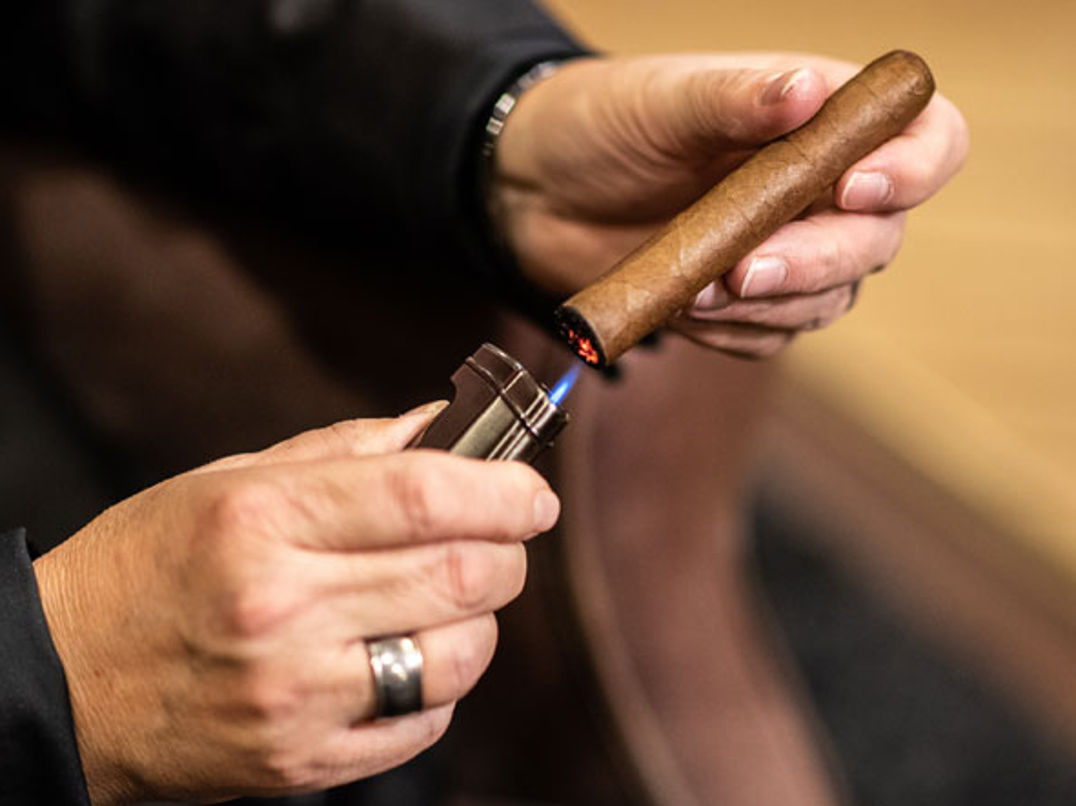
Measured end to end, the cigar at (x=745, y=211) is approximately 12.5 cm.
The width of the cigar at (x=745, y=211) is 2.0 cm.
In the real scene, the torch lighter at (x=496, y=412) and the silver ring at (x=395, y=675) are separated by 7.6 cm, point to point.
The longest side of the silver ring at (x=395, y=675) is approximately 2.0 cm.
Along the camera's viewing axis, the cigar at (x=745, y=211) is 47.9 cm out.
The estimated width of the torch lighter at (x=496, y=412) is 3.1 cm.
